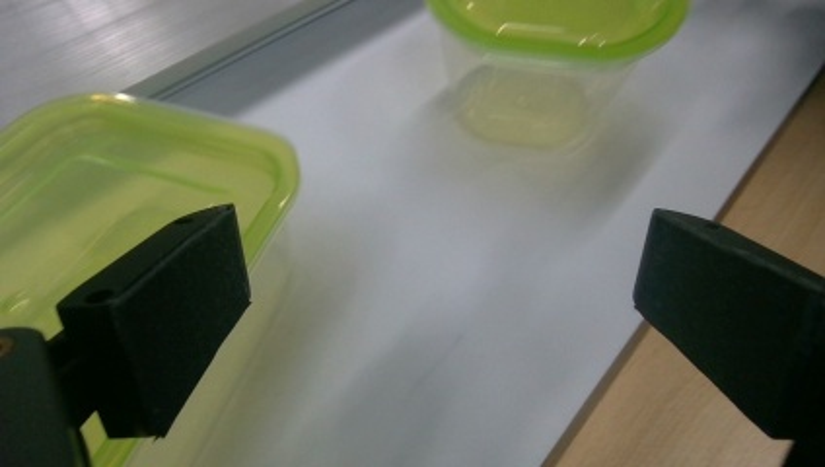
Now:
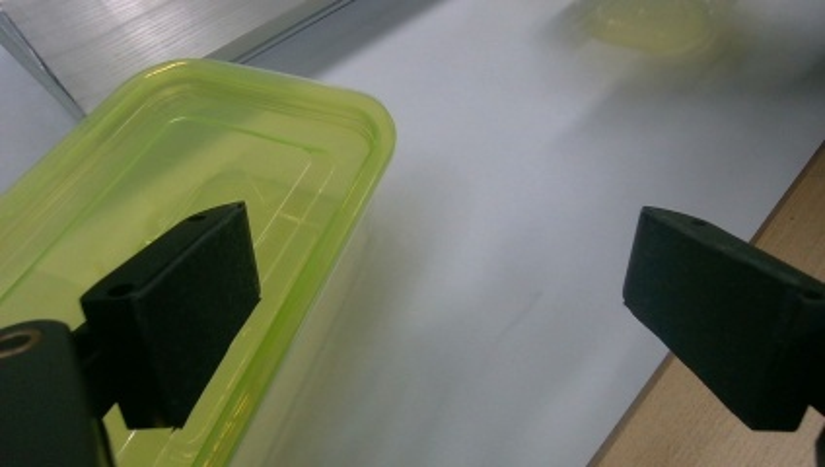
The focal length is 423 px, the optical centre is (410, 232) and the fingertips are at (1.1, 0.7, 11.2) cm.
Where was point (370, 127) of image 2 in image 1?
[276, 166]
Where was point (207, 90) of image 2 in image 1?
[112, 129]
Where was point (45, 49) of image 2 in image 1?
out of view
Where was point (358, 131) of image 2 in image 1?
[265, 169]
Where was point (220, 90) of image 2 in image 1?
[130, 127]
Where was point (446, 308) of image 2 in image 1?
[365, 352]
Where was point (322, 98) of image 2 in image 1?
[231, 136]
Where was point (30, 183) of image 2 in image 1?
out of view
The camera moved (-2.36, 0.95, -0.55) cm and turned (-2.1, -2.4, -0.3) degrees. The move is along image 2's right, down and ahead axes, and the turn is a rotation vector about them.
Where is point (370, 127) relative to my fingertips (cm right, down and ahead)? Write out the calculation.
In image 1: (276, 166)
Lens distortion: small
With the camera's turn undone = (276, 166) rotated by (2.1, 2.4, 0.3) degrees = (295, 150)
Parallax in x = 295 - 370 = -75 px
Pixels from centre = 295 - 410 = -115 px
Depth = (focal length * move right - pixels from centre * move ahead) / parallax = (423 * (-2.36) - (-115) * (-0.55)) / (-75) = (-998.28 - 63.25) / (-75) = -1061.53 / (-75) = 14.2 cm
Right of the camera = (x - centre x) * depth / focal length = (370 - 410) * 14.2 / 423 = -1.3 cm
Down from the camera = (y - centre y) * depth / focal length = (127 - 232) * 14.2 / 423 = -3.5 cm
Offset = (right, down, depth) - fingertips = (-1.3, -3.5, 14.2) - (1.1, 0.7, 11.2) = (-2.4, -4.2, 3.0) cm
Is that point where the fingertips would close? no
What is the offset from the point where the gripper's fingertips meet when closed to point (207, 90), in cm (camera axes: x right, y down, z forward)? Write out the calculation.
In image 1: (112, 129)
Lens distortion: small
With the camera's turn undone = (112, 129) rotated by (2.1, 2.4, 0.3) degrees = (136, 114)
Parallax in x = 136 - 207 = -71 px
Pixels from centre = 136 - 410 = -274 px
Depth = (focal length * move right - pixels from centre * move ahead) / parallax = (423 * (-2.36) - (-274) * (-0.55)) / (-71) = (-998.28 - 150.7) / (-71) = -1148.98 / (-71) = 16.2 cm
Right of the camera = (x - centre x) * depth / focal length = (207 - 410) * 16.2 / 423 = -7.8 cm
Down from the camera = (y - centre y) * depth / focal length = (90 - 232) * 16.2 / 423 = -5.4 cm
Offset = (right, down, depth) - fingertips = (-7.8, -5.4, 16.2) - (1.1, 0.7, 11.2) = (-8.9, -6.1, 5.0) cm
Is that point where the fingertips would close? no
